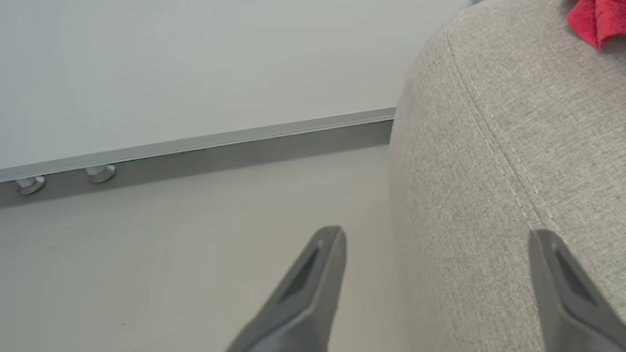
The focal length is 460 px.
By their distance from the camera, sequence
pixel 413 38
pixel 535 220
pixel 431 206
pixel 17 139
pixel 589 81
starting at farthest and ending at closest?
pixel 17 139, pixel 413 38, pixel 431 206, pixel 589 81, pixel 535 220

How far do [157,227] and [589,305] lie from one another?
0.638m

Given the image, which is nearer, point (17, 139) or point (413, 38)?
point (413, 38)

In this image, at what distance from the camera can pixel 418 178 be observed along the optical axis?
0.250 meters

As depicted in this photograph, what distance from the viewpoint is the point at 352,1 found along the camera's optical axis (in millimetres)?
535

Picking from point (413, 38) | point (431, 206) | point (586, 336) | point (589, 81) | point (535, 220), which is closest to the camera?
point (586, 336)

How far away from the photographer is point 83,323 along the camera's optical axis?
0.573 meters

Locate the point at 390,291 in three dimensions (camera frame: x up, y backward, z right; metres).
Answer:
(-0.132, -0.511, 0.087)

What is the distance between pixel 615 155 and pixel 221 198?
57.6 cm

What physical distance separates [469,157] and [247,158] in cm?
55.1

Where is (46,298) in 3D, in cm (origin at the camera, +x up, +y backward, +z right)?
(-14.7, -61.3, -31.1)

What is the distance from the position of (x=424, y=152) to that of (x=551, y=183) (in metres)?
0.090

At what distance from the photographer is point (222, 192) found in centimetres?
68.5

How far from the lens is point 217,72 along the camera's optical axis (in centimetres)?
59.4

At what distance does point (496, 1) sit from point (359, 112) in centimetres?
36.7

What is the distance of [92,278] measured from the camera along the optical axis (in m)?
0.621

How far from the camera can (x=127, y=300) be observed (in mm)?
583

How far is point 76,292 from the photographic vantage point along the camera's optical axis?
609 millimetres

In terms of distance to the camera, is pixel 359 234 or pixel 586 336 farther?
pixel 359 234

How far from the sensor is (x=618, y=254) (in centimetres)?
13.1

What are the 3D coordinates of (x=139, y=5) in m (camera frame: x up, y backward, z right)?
(0.179, -0.541, -0.177)

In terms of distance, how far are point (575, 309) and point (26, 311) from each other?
0.665 m

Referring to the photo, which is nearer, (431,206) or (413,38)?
(431,206)
